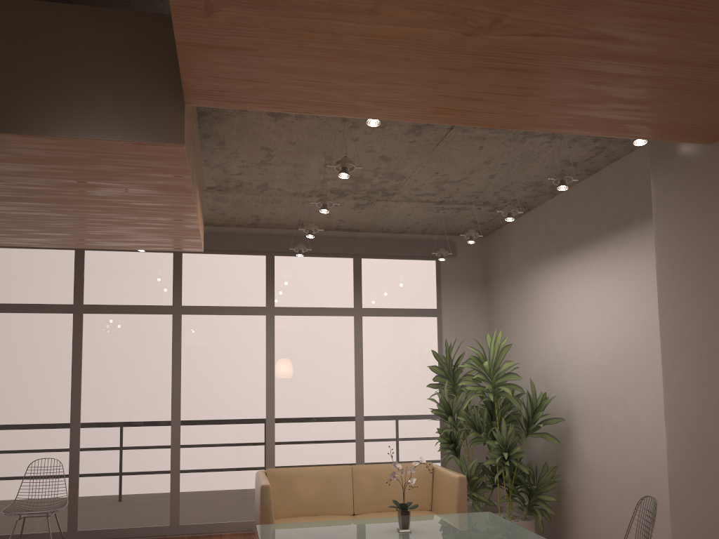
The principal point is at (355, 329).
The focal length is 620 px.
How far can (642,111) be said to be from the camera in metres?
2.75

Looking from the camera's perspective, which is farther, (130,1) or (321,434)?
(321,434)

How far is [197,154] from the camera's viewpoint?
375 cm

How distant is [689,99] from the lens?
8.67ft

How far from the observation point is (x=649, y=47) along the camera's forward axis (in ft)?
7.31

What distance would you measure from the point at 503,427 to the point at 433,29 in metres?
4.23

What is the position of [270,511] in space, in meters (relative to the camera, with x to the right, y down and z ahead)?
(-0.69, 1.48, 5.04)

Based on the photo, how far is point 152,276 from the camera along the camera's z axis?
6812 mm

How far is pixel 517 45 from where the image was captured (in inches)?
86.9

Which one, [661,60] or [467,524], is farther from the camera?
[467,524]

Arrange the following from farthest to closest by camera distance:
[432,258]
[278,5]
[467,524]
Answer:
1. [432,258]
2. [467,524]
3. [278,5]

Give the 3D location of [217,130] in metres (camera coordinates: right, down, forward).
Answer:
(-0.97, -1.40, 4.38)

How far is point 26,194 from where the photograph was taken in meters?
3.27

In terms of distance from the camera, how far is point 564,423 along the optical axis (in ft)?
19.2

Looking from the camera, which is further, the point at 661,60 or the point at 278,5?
the point at 661,60

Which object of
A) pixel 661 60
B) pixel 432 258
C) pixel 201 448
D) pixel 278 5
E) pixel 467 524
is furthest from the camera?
pixel 432 258

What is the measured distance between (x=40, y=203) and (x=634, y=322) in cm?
422

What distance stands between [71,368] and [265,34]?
5393 mm

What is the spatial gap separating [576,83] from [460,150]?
235cm

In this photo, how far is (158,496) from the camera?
662 cm

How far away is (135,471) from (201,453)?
2.30 ft

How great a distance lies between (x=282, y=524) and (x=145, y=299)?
3295 mm

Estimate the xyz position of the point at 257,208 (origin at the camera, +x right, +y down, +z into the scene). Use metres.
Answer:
(-1.00, -1.23, 6.32)
